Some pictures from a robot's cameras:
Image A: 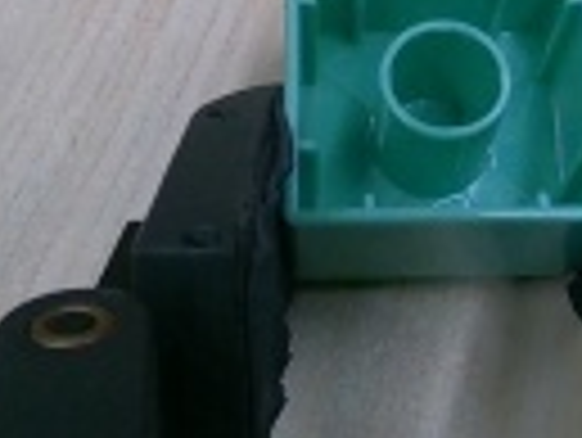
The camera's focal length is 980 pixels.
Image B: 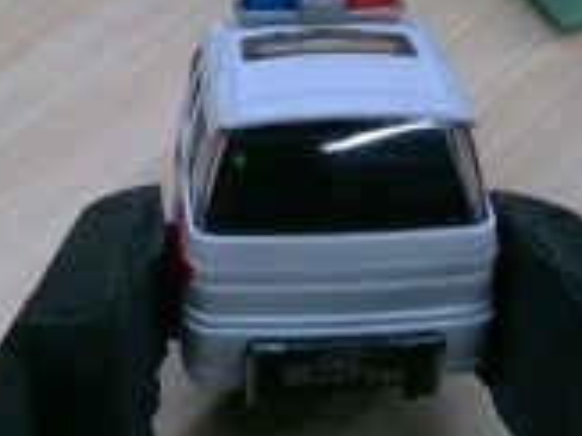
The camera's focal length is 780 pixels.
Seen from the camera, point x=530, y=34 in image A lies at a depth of 10.0 cm.
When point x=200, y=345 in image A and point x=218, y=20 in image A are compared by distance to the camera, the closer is point x=200, y=345 in image A.
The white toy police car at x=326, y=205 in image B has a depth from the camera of 8.2 cm.
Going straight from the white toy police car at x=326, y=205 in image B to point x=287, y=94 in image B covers 1.3 cm.
